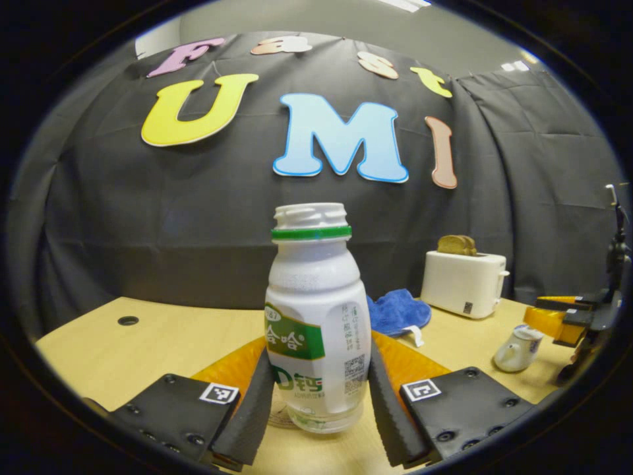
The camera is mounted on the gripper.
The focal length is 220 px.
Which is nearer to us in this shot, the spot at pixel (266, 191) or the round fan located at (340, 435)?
I can't answer that: there isn't a round fan in the photo.
